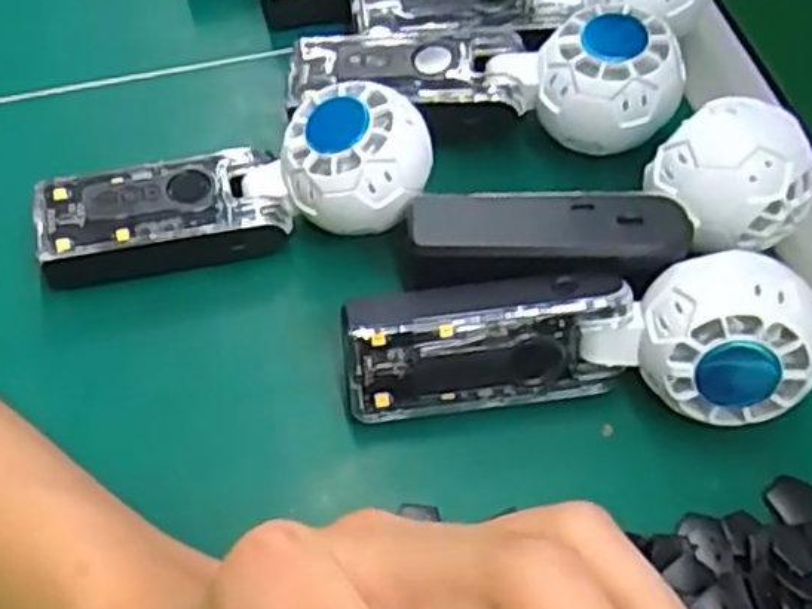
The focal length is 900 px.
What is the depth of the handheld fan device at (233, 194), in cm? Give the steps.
Edges: (34, 222), (431, 144)
Physical size: about 17.6 cm
Apparent size = sqrt((431 - 34)^2 + (222 - 144)^2) = 405 px
Distance from the camera = focal length * physical size / apparent size = 900 * 17.6 / 405 = 39.1 cm
